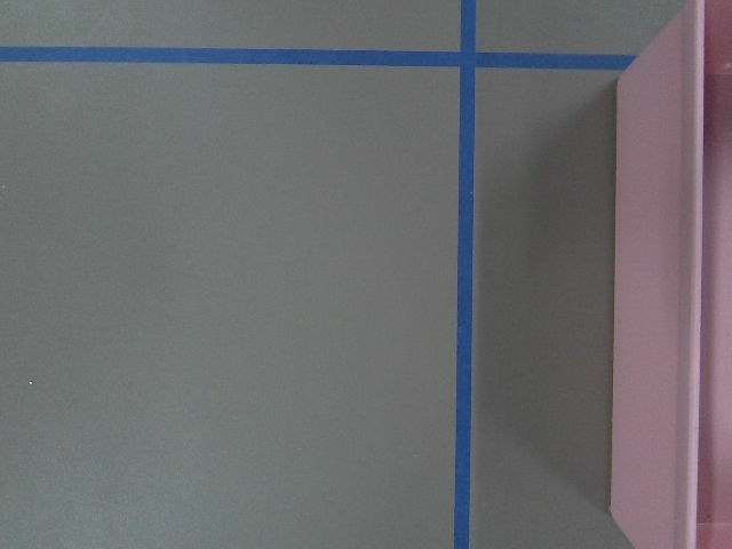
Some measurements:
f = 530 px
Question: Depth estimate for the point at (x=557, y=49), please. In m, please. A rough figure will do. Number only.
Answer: 0.35

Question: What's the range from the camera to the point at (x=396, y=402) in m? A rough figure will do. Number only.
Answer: 0.35

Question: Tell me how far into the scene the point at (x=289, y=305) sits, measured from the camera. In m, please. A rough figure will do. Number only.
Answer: 0.35

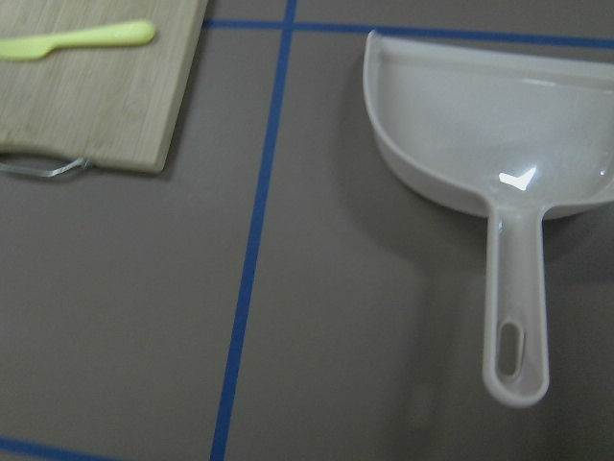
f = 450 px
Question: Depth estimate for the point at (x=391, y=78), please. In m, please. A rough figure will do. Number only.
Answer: 0.39

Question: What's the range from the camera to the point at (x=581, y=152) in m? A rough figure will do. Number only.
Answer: 0.35

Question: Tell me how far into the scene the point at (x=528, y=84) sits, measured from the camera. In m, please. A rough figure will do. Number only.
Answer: 0.38

